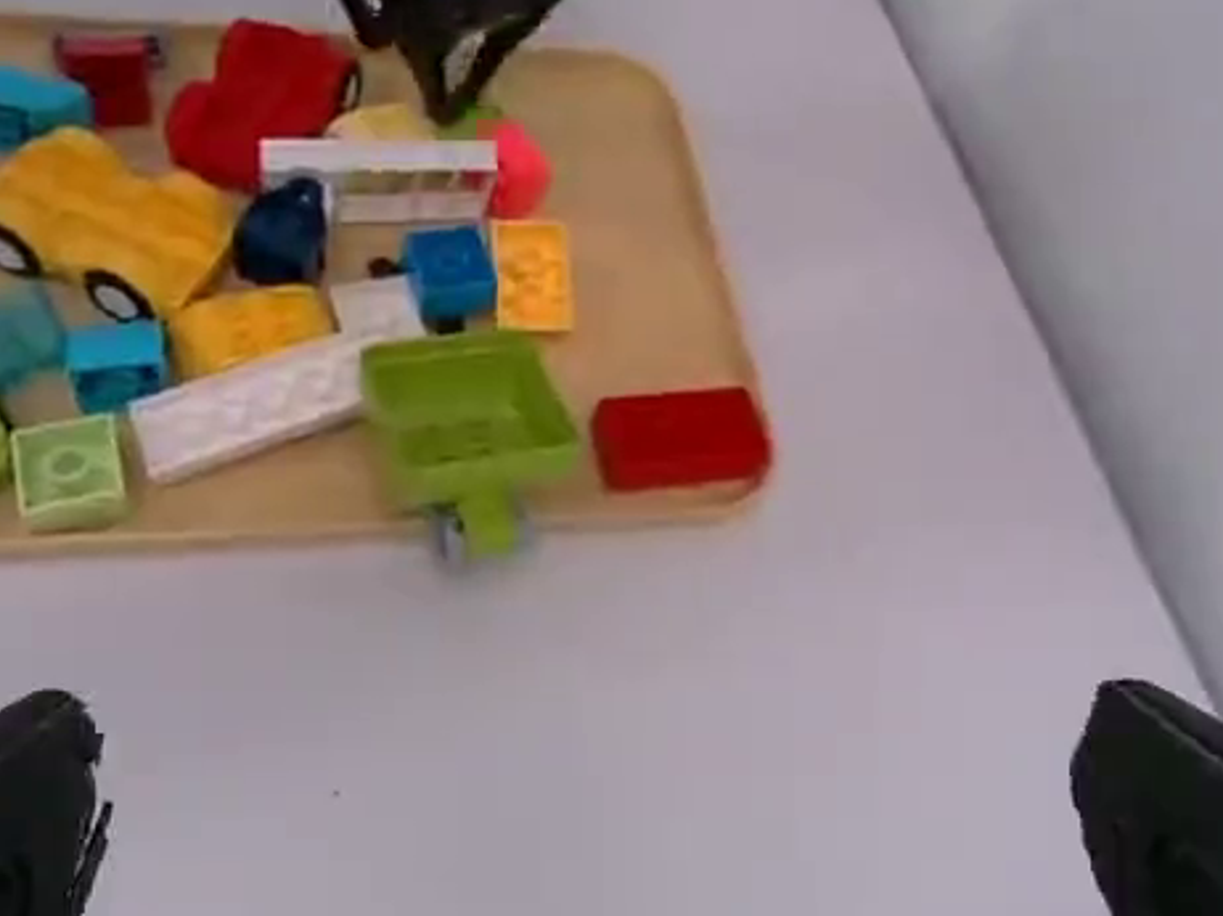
**What distance is the studded yellow brick near 247,329 from the camera at (cm)?**
39.5 centimetres

**What is the maximum extent of the studded yellow brick near 247,329 (cm)?**
5.8 centimetres

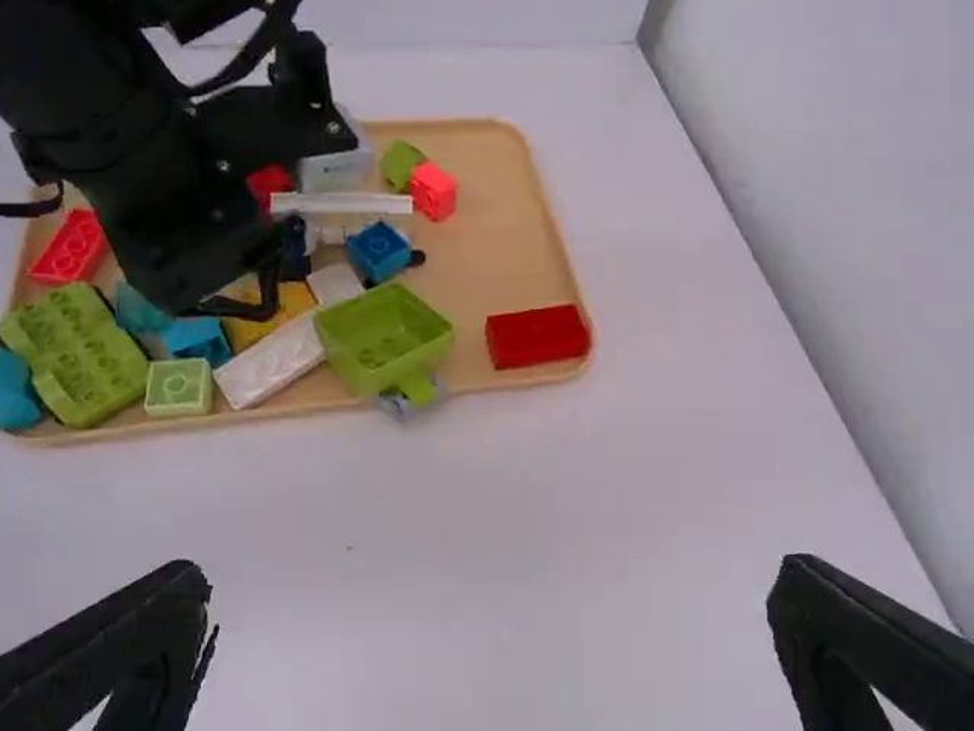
**What distance is the red brick near 537,337 from the camera at (cm)?**
39.8 centimetres

**What is the maximum extent of the red brick near 537,337 (cm)?**
7.0 centimetres

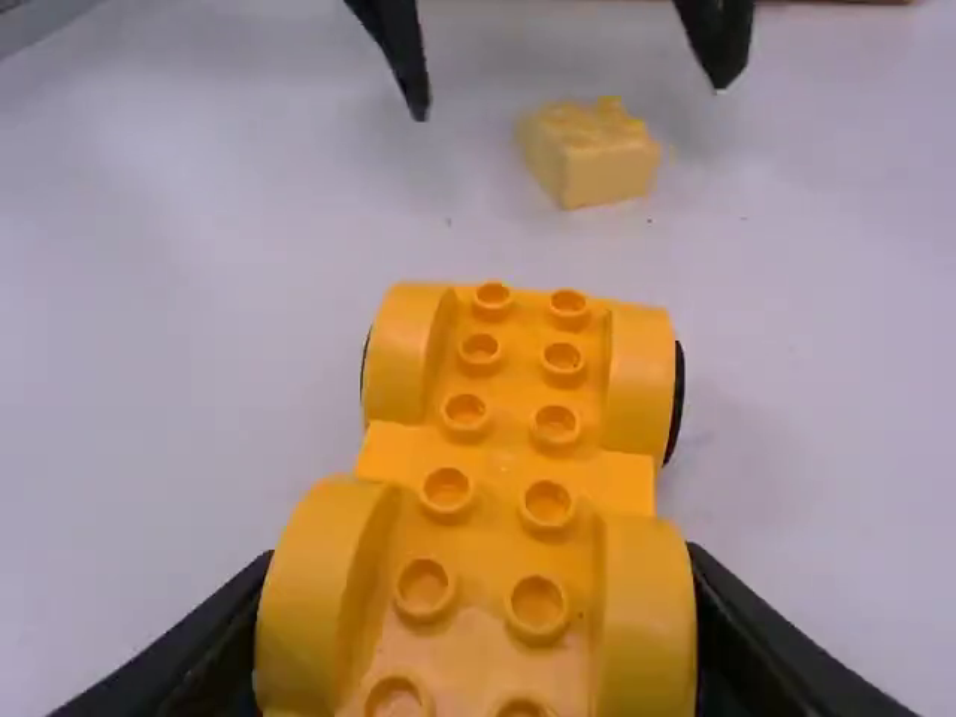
**What distance is the block near 590,159 from the camera at (cm)?**
18.3 centimetres

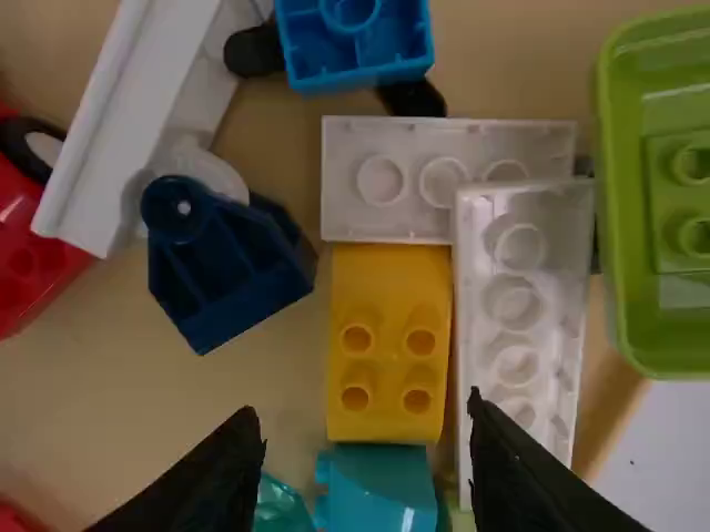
**What distance is the yellow brick near 389,345 from the camera at (cm)?**
11.4 centimetres

